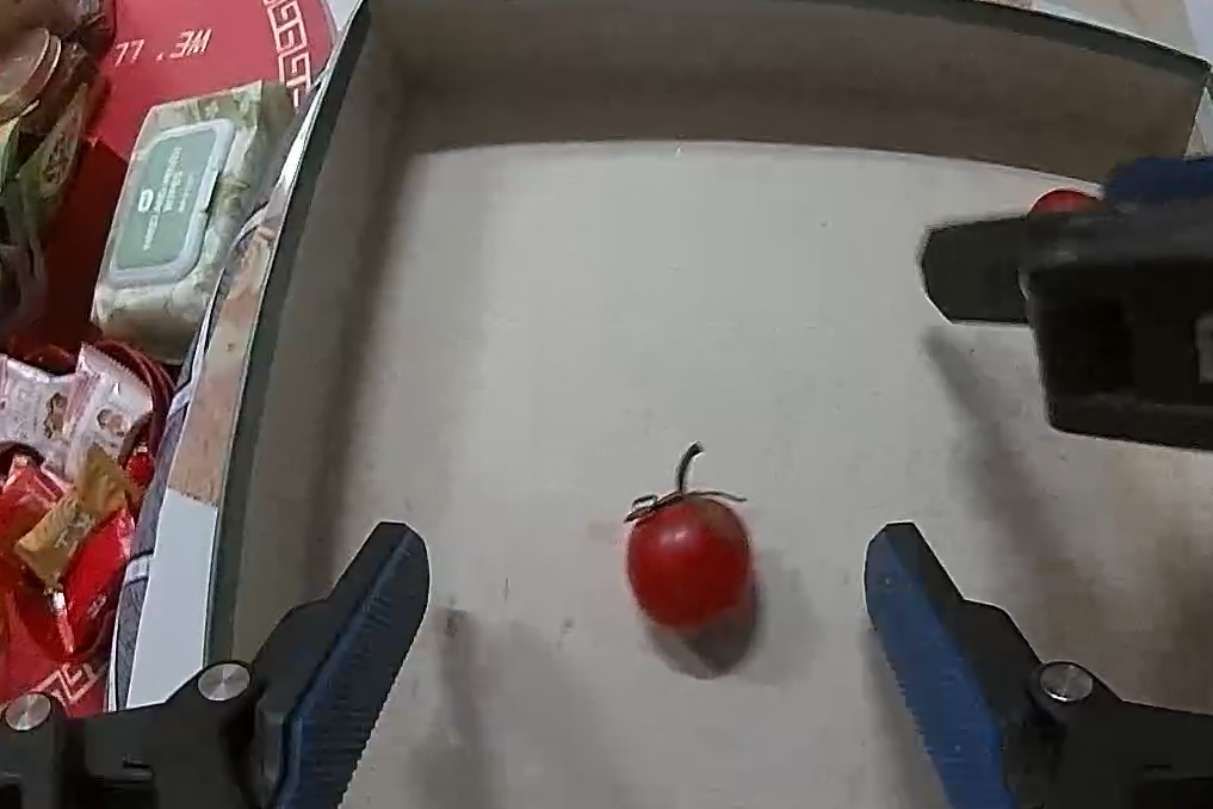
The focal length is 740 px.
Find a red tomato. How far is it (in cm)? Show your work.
Location: (687, 549)
Edges: (651, 497), (723, 614)
Size in the image = sqrt((723 - 651)^2 + (614 - 497)^2) = 137 px
Actual size ≈ 2.3 cm
Depth = focal length * actual size / size in the image = 740 * 2.3 / 137 = 12.4 cm
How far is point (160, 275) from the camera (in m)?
0.311
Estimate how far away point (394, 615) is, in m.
0.097
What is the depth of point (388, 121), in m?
0.163
